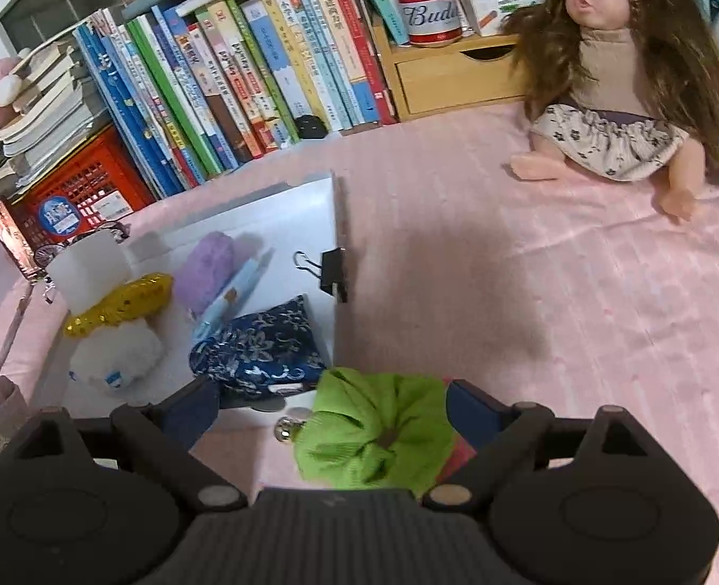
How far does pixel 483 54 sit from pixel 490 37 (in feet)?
0.081

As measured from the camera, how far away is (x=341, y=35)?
1.332 feet

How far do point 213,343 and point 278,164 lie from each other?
29.5 centimetres

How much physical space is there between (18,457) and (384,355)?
211 mm

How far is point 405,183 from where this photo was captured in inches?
14.27

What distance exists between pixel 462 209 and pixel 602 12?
0.222m

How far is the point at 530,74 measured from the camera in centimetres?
39.3

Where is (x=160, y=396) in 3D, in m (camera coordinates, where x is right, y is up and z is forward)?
(-0.147, -0.078, 0.263)

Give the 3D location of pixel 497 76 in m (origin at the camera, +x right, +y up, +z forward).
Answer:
(0.167, 0.254, 0.401)

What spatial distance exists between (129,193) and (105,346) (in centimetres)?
31.6

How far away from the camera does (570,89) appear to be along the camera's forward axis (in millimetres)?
293

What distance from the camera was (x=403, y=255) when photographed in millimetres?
299

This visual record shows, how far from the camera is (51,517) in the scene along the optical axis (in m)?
0.038

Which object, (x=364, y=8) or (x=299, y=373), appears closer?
(x=299, y=373)

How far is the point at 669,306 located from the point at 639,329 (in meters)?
0.032

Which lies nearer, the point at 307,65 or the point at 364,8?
the point at 364,8

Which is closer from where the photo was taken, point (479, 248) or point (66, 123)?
point (479, 248)

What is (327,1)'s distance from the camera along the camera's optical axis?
0.373 m

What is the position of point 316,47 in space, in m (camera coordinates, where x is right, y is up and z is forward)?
(-0.049, 0.298, 0.416)

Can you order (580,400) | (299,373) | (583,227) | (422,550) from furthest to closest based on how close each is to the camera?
(583,227)
(299,373)
(580,400)
(422,550)

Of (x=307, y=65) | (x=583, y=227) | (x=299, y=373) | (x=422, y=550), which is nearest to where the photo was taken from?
(x=422, y=550)

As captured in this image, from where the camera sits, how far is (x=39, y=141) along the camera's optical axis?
401 mm

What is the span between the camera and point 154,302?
0.317 meters
